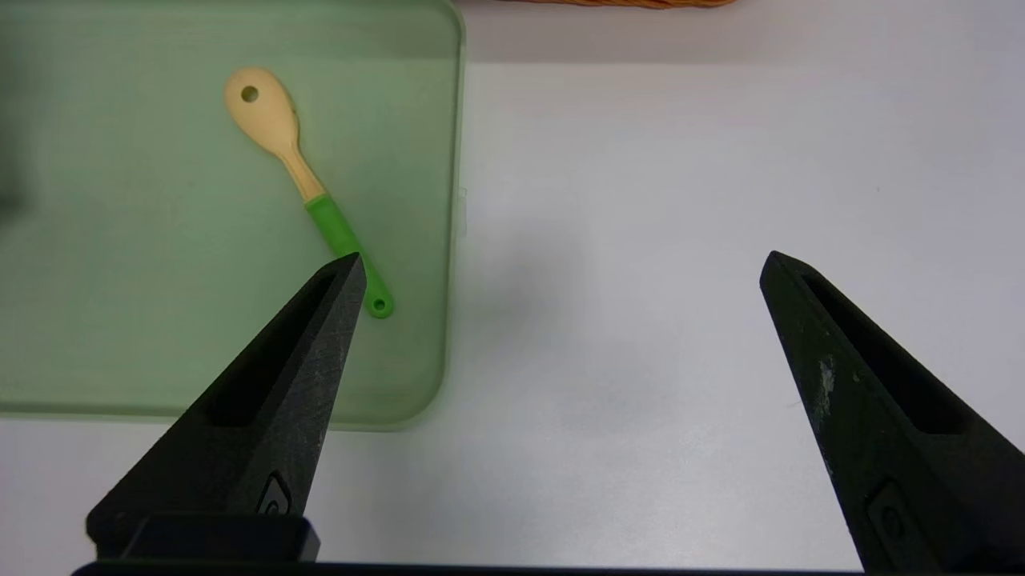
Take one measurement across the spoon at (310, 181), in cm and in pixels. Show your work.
Physical size ≈ 16.8 cm
Edge pixels: (236, 70), (393, 305)
Apparent size = √((393 - 236)² + (305 - 70)²) = 283 px
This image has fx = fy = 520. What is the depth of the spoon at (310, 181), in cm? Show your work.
Depth = focal length · physical size / apparent size = 520 · 16.8 / 283 = 30.9 cm
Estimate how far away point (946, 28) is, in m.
0.327
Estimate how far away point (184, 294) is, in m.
0.304
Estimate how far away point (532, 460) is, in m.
0.284
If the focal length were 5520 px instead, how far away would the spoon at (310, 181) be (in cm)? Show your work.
Depth = focal length · physical size / apparent size = 5520 · 16.8 / 283 = 327.7 cm
